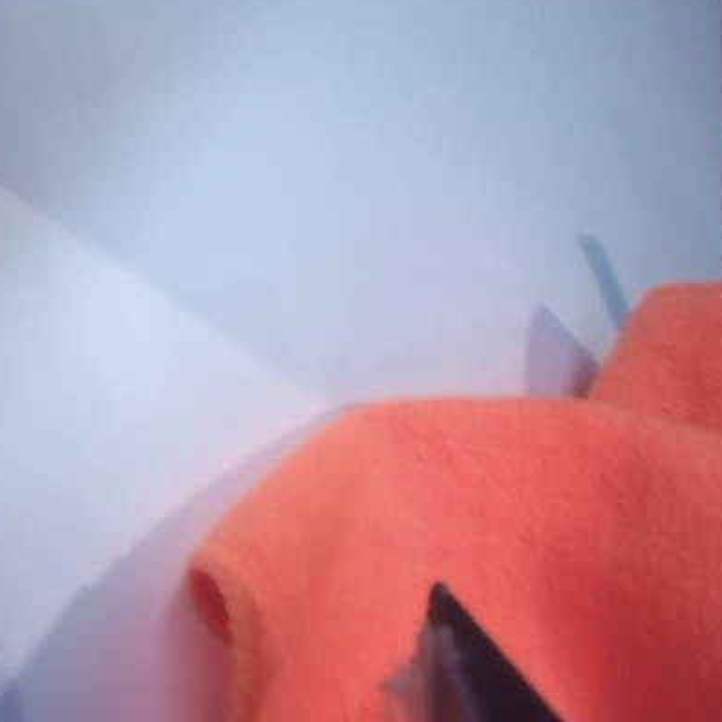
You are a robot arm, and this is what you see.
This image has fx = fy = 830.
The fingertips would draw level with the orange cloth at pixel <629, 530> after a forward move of 6 cm.
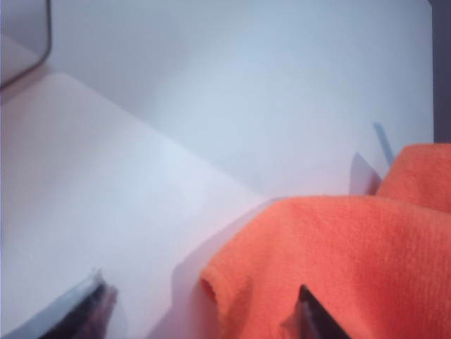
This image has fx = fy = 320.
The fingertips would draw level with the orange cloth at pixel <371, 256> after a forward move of 5 cm.
